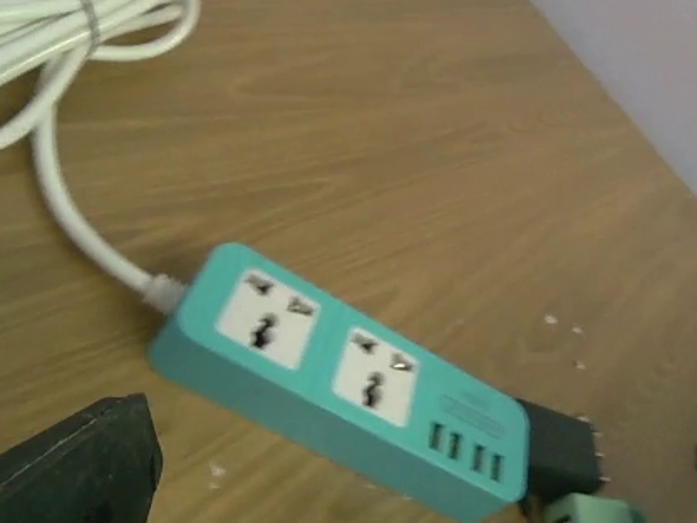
1. To line up the gripper with the teal power strip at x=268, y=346, which way, left or right, should the teal power strip be moved in the camera's view?
Right.
2. If the teal power strip were moved to the opposite side of the gripper, would it then be to the right of the gripper from the camera's view?
Yes.
